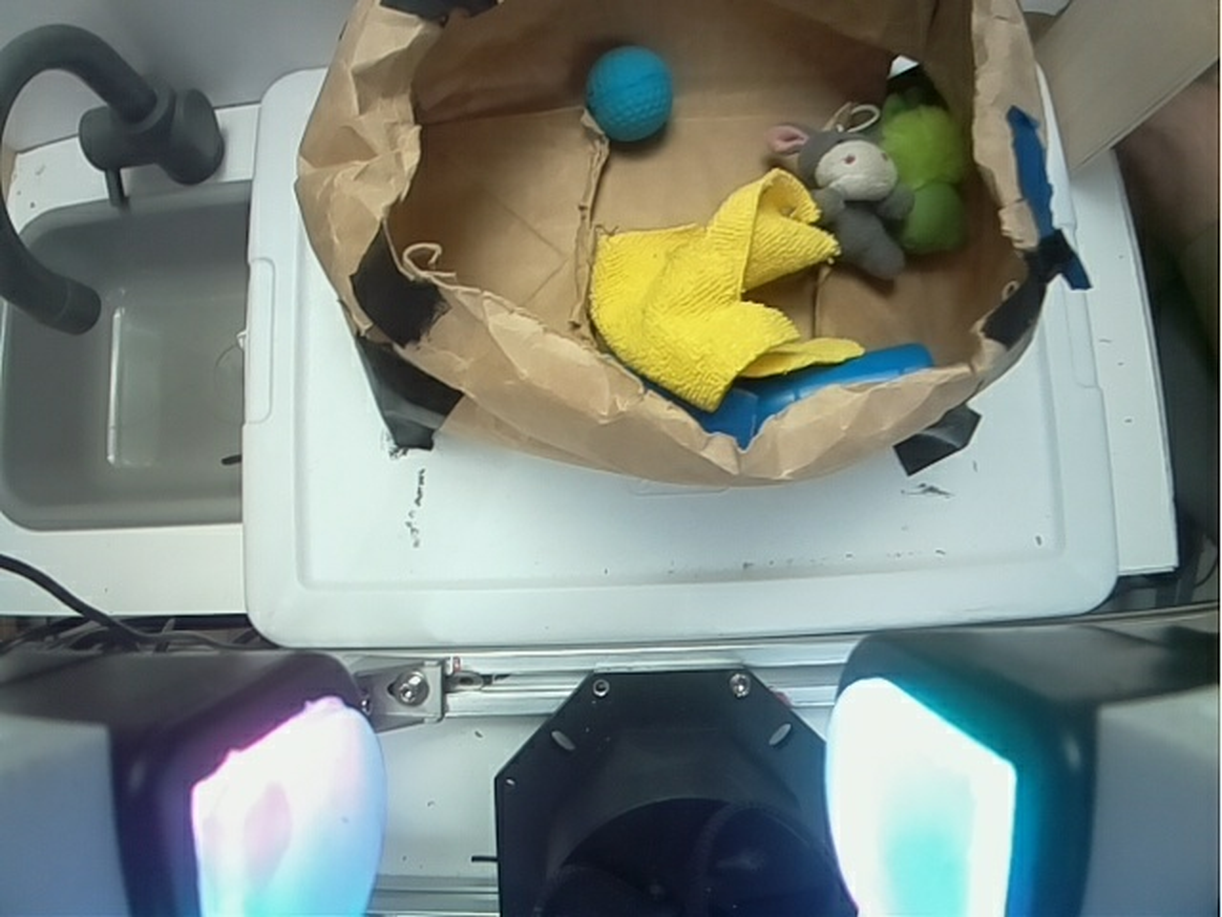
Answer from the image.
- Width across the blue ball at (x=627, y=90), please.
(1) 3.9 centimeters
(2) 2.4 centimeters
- 1
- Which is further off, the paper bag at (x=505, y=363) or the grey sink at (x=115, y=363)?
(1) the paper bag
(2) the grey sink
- 2
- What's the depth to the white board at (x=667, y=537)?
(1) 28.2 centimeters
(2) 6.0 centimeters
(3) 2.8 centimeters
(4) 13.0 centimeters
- 1
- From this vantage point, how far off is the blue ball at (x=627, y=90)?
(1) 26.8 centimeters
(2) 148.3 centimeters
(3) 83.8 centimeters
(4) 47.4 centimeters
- 1
